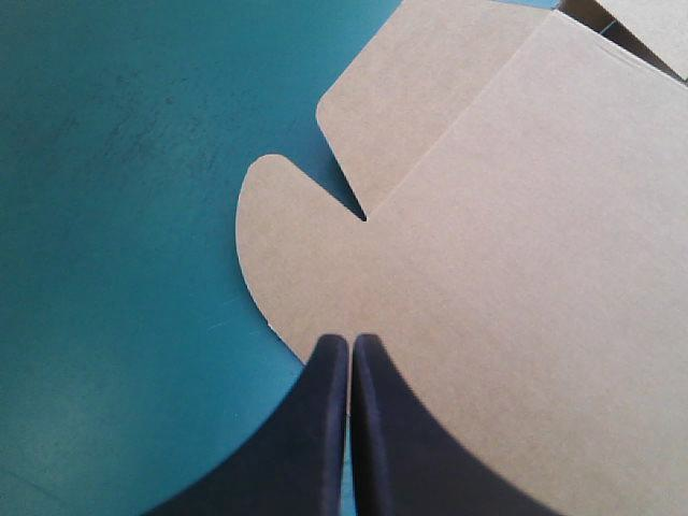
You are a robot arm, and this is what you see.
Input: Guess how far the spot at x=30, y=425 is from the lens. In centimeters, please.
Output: 37 cm.
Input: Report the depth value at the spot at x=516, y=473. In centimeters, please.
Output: 31 cm.
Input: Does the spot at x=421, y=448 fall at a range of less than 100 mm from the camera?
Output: Yes.
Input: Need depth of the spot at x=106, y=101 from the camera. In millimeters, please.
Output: 474 mm.
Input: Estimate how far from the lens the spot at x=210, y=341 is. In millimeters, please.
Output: 375 mm.
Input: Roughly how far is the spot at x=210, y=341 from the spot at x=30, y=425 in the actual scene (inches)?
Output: 5 in.
